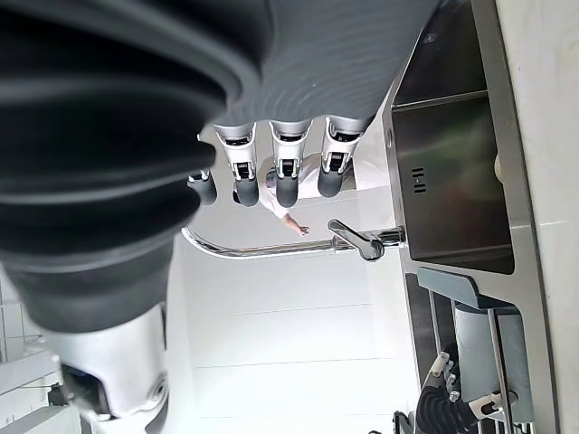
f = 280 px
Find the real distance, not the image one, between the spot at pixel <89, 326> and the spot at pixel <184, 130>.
4.7cm.
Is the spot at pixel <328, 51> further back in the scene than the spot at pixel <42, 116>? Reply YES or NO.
YES.
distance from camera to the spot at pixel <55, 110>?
4.5cm.
